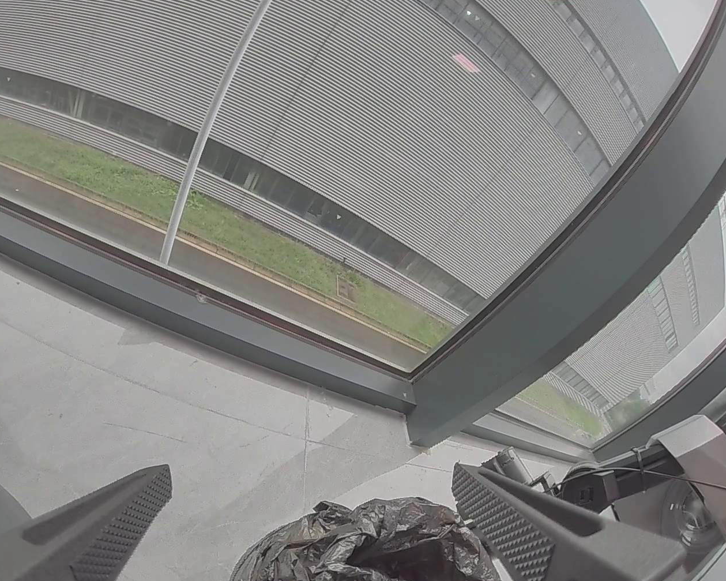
Q1. Estimate how far from the lens pixel (x=473, y=78) is. (in centimetres)
A1. 37.9

Q2. Please verify whether the lens is less than 40 cm from pixel (x=543, y=286).
A2. no

Q3. Tell me the distance from the viewpoint to pixel (x=499, y=254). (in centimetres)
A3. 56.0

